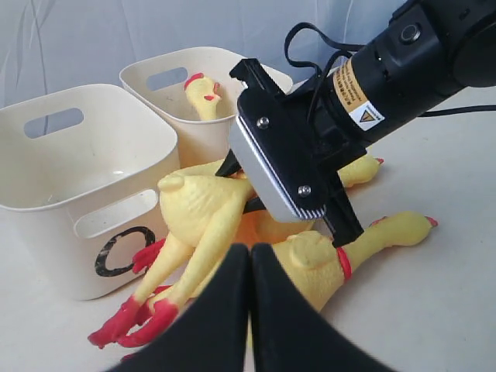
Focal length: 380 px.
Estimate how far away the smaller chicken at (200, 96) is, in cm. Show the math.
Physical size ≈ 5.2 cm
Opposite edges: (187, 98), (218, 95)
Size in pixels = √((218 − 187)² + (98 − 95)²) = 31 px
Depth = focal length × physical size / size in pixels = 380 × 5.2 / 31 = 63.7 cm
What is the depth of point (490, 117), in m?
0.673
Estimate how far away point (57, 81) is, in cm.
67.8
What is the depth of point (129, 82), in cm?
58.4
